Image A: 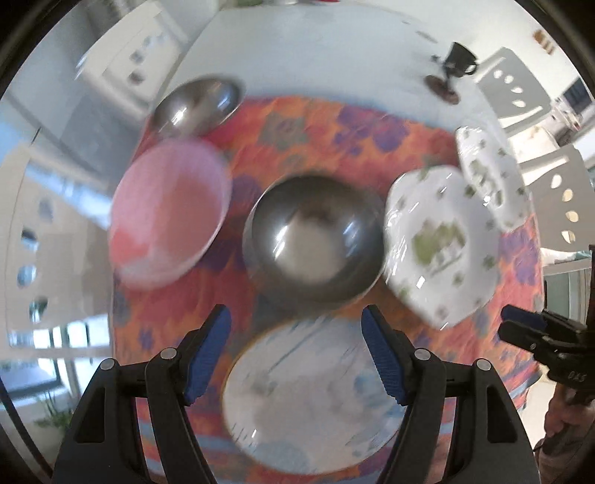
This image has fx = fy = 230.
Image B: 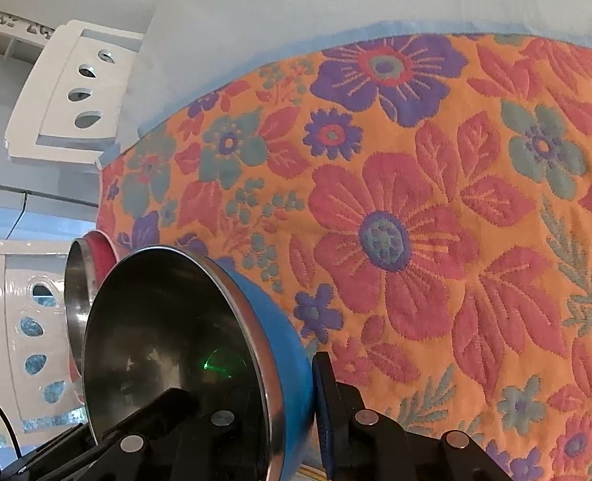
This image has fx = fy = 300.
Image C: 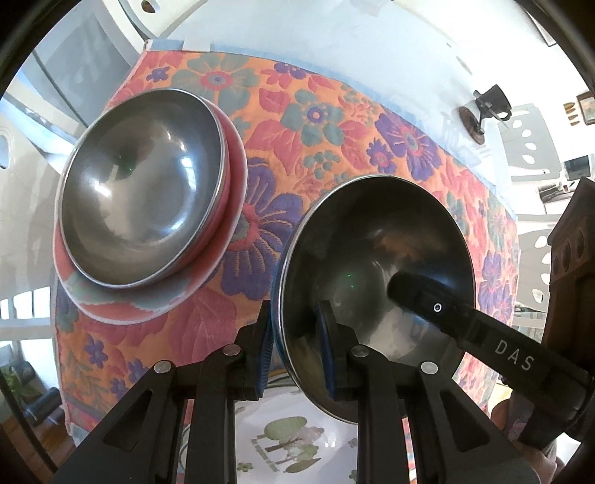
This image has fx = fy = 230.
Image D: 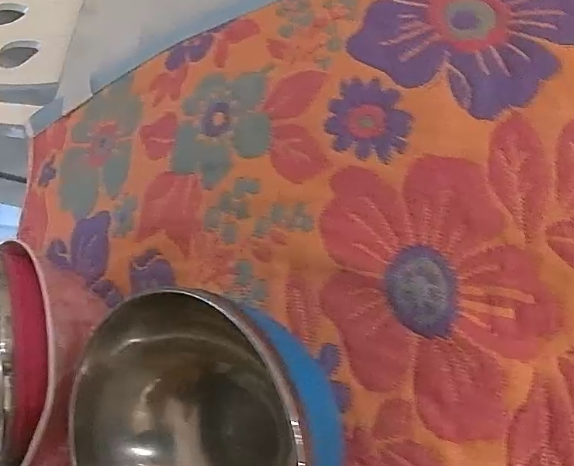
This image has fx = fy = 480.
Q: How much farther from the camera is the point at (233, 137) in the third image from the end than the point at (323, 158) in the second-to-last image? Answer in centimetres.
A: 3.0 cm
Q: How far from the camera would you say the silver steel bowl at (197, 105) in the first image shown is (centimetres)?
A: about 24.6 cm
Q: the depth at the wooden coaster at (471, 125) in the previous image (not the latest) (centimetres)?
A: about 31.0 cm
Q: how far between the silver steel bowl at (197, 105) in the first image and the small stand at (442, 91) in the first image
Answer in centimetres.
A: about 43.6 cm
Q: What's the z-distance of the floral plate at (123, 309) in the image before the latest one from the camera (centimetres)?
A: about 8.8 cm
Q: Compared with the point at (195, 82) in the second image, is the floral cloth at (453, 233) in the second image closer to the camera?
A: yep
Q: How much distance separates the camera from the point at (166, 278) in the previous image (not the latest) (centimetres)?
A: about 10.4 cm
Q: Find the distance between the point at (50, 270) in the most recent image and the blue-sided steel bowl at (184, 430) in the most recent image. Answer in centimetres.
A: about 11.2 cm
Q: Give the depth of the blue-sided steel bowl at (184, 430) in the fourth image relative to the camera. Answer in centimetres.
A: about 18.9 cm
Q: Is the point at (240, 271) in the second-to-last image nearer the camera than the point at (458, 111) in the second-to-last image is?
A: yep
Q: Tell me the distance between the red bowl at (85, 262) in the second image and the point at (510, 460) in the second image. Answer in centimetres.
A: about 31.5 cm
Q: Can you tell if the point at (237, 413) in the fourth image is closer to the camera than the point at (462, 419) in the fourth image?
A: nope
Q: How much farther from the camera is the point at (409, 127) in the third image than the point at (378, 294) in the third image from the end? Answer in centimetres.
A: 8.3 cm
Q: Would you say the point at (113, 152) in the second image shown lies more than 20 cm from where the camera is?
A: yep
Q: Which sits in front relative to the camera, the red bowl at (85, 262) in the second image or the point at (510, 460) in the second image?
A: the point at (510, 460) in the second image
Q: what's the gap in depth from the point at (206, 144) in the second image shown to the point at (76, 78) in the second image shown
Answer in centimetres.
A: about 12.7 cm
